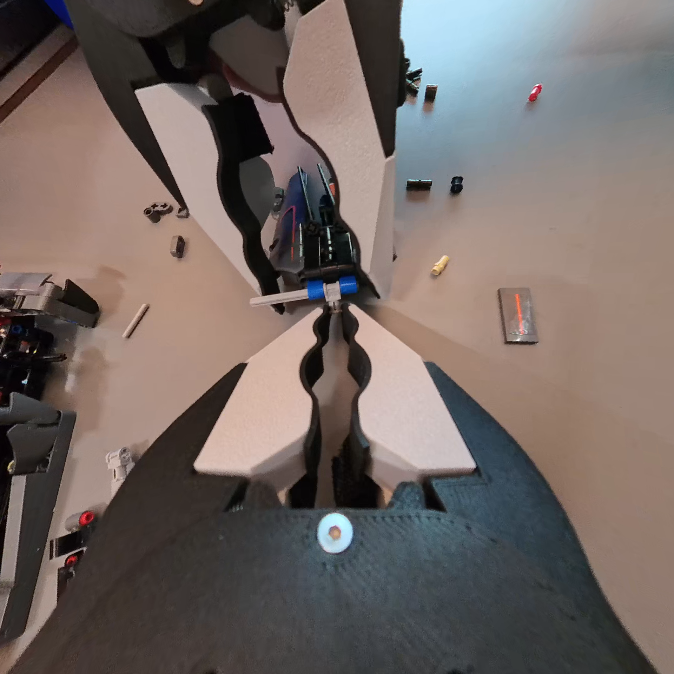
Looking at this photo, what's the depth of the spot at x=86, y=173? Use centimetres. 22.6 centimetres.
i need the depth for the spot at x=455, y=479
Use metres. 0.061 metres.
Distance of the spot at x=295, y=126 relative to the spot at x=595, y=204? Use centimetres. 18.9 centimetres.
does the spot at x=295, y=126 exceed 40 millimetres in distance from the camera Yes.
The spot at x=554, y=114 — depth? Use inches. 7.8 inches.
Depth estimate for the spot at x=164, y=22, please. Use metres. 0.081 metres.
